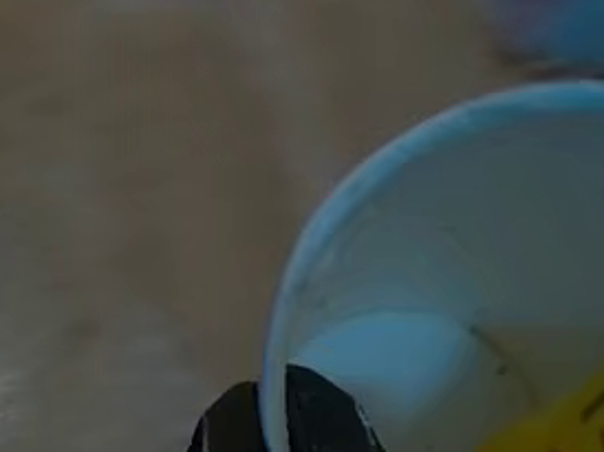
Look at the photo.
- Compute the depth difference, the spot at pixel <298, 95> minus the spot at pixel <95, 356>.
a: 12.0 centimeters b: 24.8 centimeters c: 51.0 centimeters
- a
- what is the distance from camera to the spot at pixel <98, 283> minus the distance to the spot at pixel <367, 362>
a: 8.4 centimeters b: 4.2 centimeters c: 16.8 centimeters d: 2.1 centimeters
- c
- Along the viewing direction, how far away is the spot at pixel <157, 217>?
a: 138.7 centimeters b: 32.9 centimeters c: 285.0 centimeters d: 67.5 centimeters
- b
- what depth is the spot at pixel <58, 446> at
a: 12.9 centimeters b: 52.4 centimeters c: 26.0 centimeters d: 6.4 centimeters
- c
- How far does the camera sit from the spot at pixel <444, 285>?
a: 3.1 centimeters b: 5.1 centimeters c: 8.2 centimeters d: 13.3 centimeters
- d
